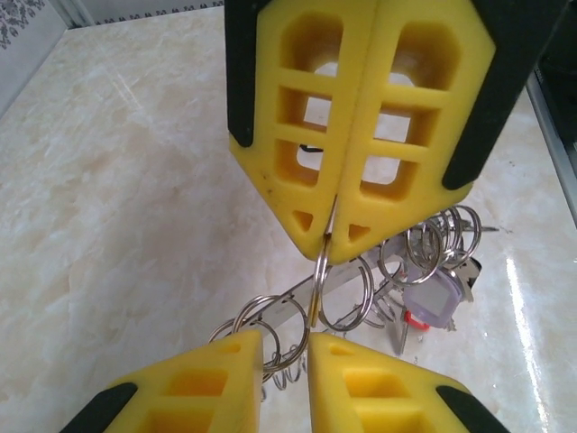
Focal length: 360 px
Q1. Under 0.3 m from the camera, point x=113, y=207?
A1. no

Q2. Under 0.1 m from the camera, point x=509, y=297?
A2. no

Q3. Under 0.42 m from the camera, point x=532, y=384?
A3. yes

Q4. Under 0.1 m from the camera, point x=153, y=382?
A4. yes

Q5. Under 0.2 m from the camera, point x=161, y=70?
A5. no

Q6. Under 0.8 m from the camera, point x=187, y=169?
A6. yes

